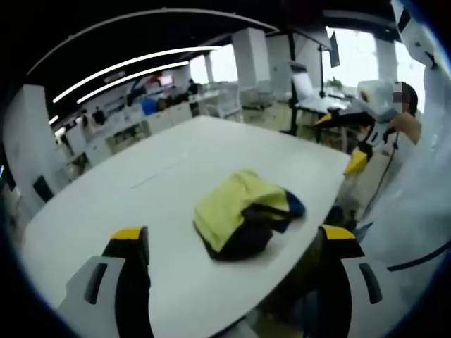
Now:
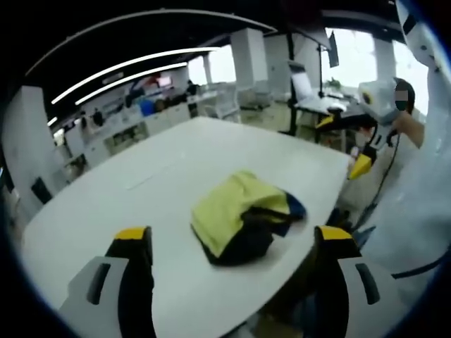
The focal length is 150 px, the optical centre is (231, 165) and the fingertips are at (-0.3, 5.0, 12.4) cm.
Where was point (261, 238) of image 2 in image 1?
[261, 234]
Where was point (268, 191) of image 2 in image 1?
[268, 189]
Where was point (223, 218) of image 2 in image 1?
[224, 215]
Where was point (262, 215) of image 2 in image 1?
[263, 212]
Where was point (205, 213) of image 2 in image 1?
[208, 210]
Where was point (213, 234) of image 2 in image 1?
[215, 230]
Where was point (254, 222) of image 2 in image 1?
[255, 219]
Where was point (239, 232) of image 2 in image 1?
[240, 227]
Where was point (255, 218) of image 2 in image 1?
[256, 215]
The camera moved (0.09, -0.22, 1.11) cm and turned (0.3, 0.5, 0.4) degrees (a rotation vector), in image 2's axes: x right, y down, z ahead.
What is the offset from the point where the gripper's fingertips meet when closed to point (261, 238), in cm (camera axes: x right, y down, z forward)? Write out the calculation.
In image 1: (261, 234)
Lens distortion: small
With the camera's turn undone = (261, 234) rotated by (-0.3, -0.5, -0.4) degrees = (260, 235)
Disparity in y = 235 − 238 = -3 px, too small to triangulate
Depth ≈ 24.3 cm
Right of the camera ≈ 5.4 cm
Down from the camera ≈ 13.2 cm
From the fingertips = (right, down, depth) − fingertips = (5.4, 13.2, 24.3) − (-0.3, 5.0, 12.4) = (5.7, 8.2, 11.9) cm
Between the fingers? no
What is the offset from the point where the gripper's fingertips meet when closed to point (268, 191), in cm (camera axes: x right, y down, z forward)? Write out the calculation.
In image 1: (268, 189)
Lens distortion: small
With the camera's turn undone = (268, 189) rotated by (-0.3, -0.5, -0.4) degrees = (267, 190)
Disparity in x = 267 − 268 = -1 px, too small to triangulate
Depth ≈ 37.4 cm
Right of the camera ≈ 9.5 cm
Down from the camera ≈ 6.7 cm
From the fingertips = (right, down, depth) − fingertips = (9.5, 6.7, 37.4) − (-0.3, 5.0, 12.4) = (9.8, 1.7, 25.0) cm
Between the fingers? no
